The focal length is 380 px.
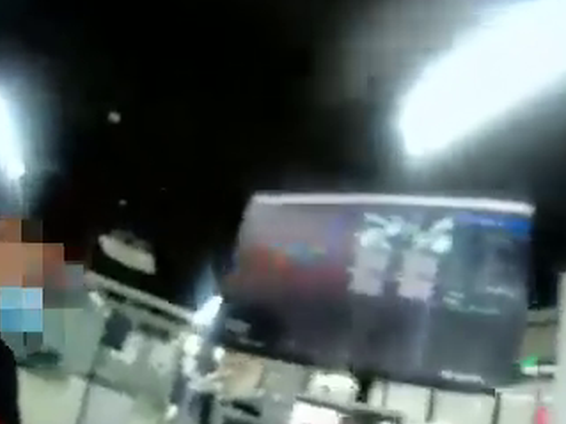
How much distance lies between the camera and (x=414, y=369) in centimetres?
52.6

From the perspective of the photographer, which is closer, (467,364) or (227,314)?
(467,364)

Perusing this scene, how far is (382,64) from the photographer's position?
1.85m

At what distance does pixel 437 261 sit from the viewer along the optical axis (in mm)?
602

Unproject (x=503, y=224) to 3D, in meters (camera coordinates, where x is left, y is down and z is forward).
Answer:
(-0.381, 0.009, 0.580)

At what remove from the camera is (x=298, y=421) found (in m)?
0.69

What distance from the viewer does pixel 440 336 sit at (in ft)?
1.75

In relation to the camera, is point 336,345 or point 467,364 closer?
point 467,364

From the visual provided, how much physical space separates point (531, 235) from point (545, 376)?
343.1cm

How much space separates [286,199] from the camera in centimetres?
84.7

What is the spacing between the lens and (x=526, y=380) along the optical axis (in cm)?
294.2

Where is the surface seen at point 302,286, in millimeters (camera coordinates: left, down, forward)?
(-37, 142, 708)

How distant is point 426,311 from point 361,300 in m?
0.12

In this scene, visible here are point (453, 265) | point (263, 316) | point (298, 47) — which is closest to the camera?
point (453, 265)

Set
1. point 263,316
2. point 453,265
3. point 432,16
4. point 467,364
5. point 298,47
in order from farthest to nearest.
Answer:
point 298,47 > point 432,16 > point 263,316 > point 453,265 > point 467,364

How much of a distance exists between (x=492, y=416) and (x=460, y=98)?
134.56 inches

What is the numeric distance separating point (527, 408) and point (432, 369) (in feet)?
11.53

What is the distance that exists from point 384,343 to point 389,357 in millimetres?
26

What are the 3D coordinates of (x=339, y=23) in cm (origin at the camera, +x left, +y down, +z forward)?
(-23.2, -97.0, 173.6)

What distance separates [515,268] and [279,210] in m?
0.50

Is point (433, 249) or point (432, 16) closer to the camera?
point (433, 249)

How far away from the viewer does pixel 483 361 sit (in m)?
0.48

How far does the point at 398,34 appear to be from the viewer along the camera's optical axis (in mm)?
1676
